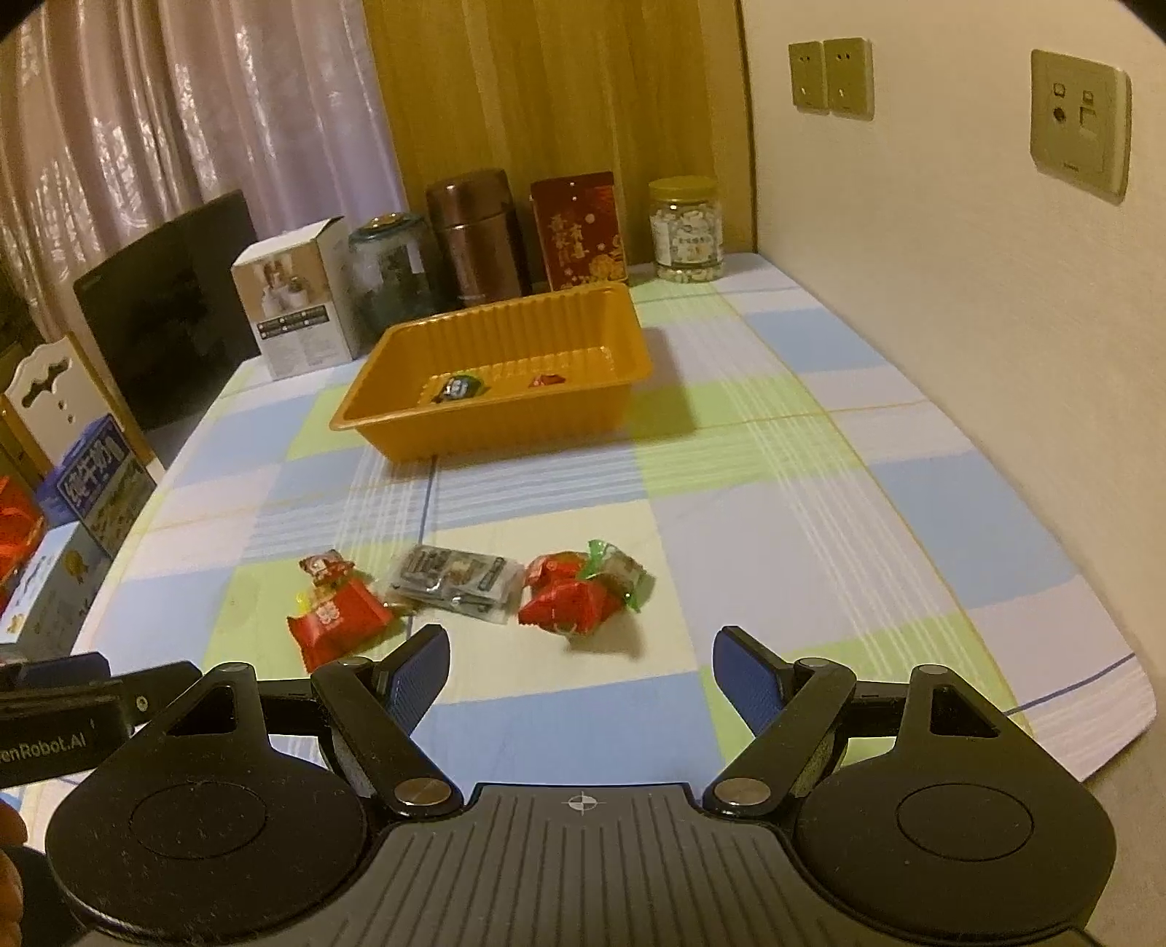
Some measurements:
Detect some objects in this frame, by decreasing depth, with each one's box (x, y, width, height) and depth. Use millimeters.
1. black monitor: [74, 191, 184, 240]; 719 mm
2. glass jar: [649, 176, 75, 107]; 625 mm
3. red gift card: [531, 171, 96, 119]; 620 mm
4. glass jar: [348, 213, 95, 127]; 616 mm
5. brown metal canister: [426, 169, 105, 138]; 595 mm
6. white cardboard box: [232, 217, 130, 162]; 581 mm
7. orange plastic basket: [330, 283, 322, 178]; 560 mm
8. green candy: [432, 374, 53, 29]; 519 mm
9. red candy: [299, 549, 56, 38]; 357 mm
10. red candy: [524, 551, 63, 40]; 329 mm
11. green candy: [578, 540, 76, 72]; 317 mm
12. red candy: [287, 578, 108, 95]; 315 mm
13. red candy: [518, 578, 106, 57]; 284 mm

